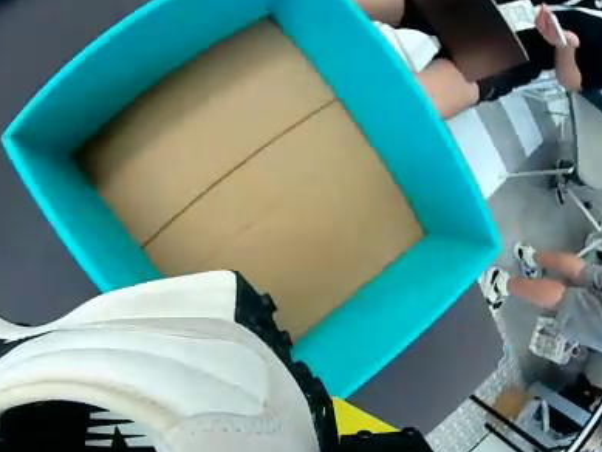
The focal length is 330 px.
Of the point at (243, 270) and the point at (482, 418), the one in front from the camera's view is the point at (243, 270).
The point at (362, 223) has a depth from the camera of 15.5 inches.
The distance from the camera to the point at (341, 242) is 15.3 inches.
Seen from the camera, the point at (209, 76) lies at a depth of 13.5 inches.
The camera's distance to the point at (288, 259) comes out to 14.8 inches.
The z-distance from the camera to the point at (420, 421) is 17.8 inches.
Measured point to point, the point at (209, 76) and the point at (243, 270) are 9.1 inches apart.
